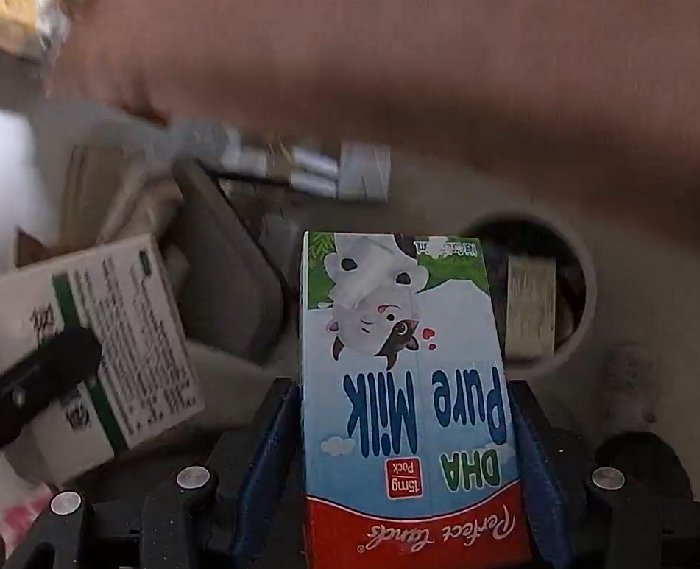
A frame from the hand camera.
(1) What's the range from the camera to the spot at pixel (592, 348), in centimeters? Use a full sentence.
Solution: In camera coordinates, the spot at pixel (592, 348) has a depth of 73.2 cm.
(2) What's the depth of the spot at pixel (263, 69) in this frame, in centimeters? Use a full sentence.
Solution: The distance between the camera and the spot at pixel (263, 69) comes out to 21.4 cm.
(3) Checking: how far is the spot at pixel (455, 272) from my camera right now, in centimeters? Use a full sentence.
Solution: The distance between the lens and the spot at pixel (455, 272) is 11.8 cm.
(4) I need to know which of the spot at pixel (372, 419) and the spot at pixel (372, 91) is farther from the camera. Use a full sentence.
Solution: Out of the spot at pixel (372, 419) and the spot at pixel (372, 91), the one further from the camera is the spot at pixel (372, 91).
(5) What's nearer the camera in this picture, the spot at pixel (174, 76) or the spot at pixel (611, 1)? Use a full sentence.
Solution: When the spot at pixel (174, 76) and the spot at pixel (611, 1) are compared by distance to the camera, the closer is the spot at pixel (611, 1).
(6) Could you tell me how far apart the spot at pixel (372, 419) and the spot at pixel (611, 1) really are, in centimeters? Use a full sentence.
Solution: The real-world distance between the spot at pixel (372, 419) and the spot at pixel (611, 1) is approximately 15.5 cm.
